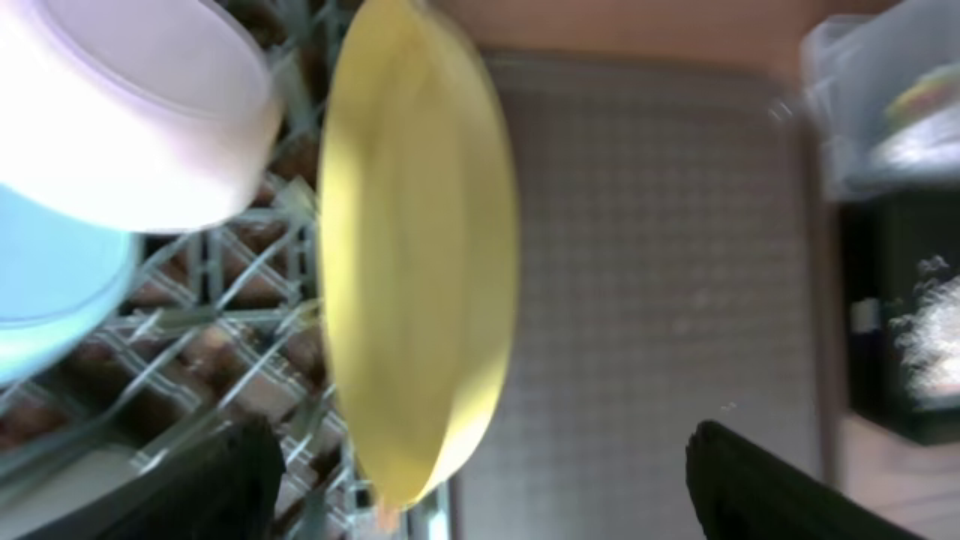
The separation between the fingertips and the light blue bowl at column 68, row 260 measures 18.9 cm.
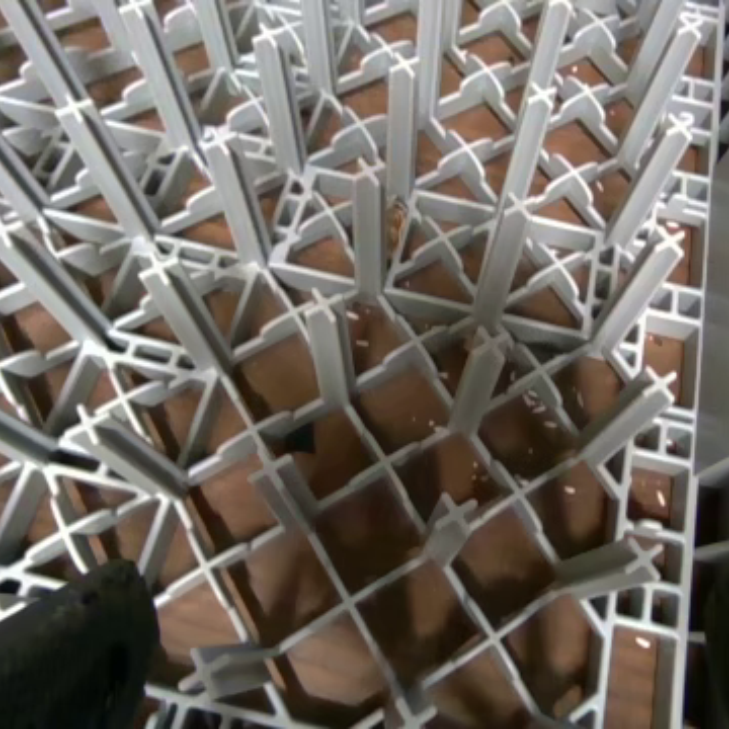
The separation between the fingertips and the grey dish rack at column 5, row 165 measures 28.5 cm.
